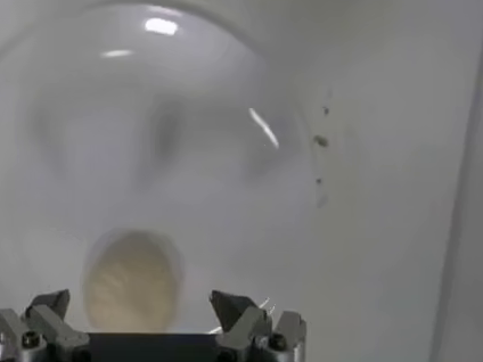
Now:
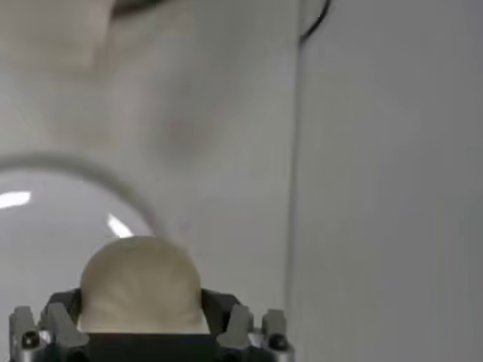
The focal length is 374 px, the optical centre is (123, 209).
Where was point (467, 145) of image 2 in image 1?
out of view
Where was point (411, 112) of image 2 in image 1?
out of view
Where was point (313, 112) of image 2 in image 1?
out of view
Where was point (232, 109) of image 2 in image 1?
out of view
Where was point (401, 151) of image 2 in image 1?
out of view
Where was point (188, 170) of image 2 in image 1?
[344, 33]
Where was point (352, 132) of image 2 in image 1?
out of view
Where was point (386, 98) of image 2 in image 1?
out of view
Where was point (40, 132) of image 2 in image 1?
out of view
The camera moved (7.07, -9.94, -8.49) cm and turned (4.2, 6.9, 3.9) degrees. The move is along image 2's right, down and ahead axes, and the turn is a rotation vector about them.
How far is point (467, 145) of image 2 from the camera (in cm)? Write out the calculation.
In image 1: out of view, so can't triangulate
Depth by eye ≈ 29.1 cm
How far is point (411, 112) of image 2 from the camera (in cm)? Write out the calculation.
In image 1: out of view, so can't triangulate
Depth by eye ≈ 34.0 cm
